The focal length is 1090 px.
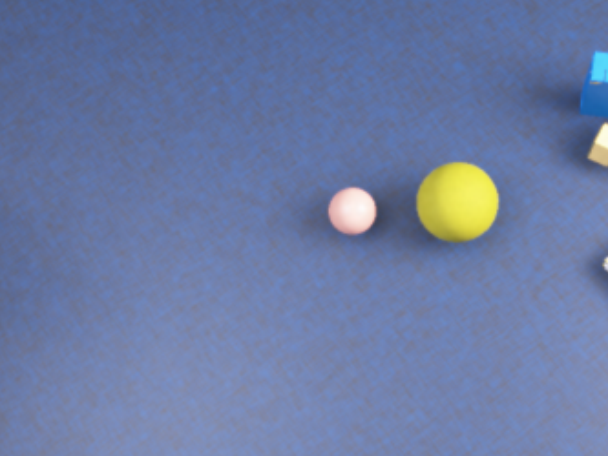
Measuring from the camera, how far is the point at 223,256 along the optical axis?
95.7 centimetres

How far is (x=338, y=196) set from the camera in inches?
36.46

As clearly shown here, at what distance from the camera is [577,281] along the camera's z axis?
0.92m

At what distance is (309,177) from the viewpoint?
971 millimetres
